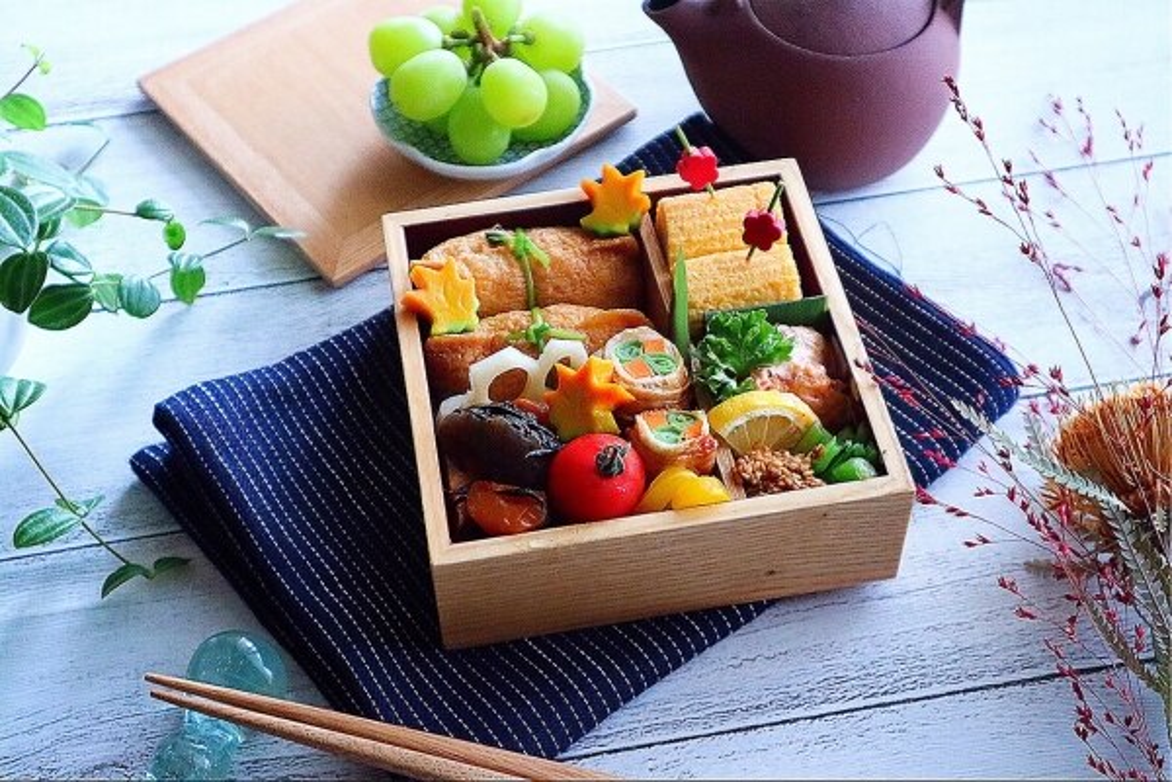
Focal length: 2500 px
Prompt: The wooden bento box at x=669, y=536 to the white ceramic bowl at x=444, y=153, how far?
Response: Roughly 9.1 inches.

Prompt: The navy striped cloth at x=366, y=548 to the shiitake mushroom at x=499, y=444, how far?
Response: Roughly 3.0 inches.

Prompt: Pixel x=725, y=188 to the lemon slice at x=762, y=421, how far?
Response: Roughly 4.2 inches.

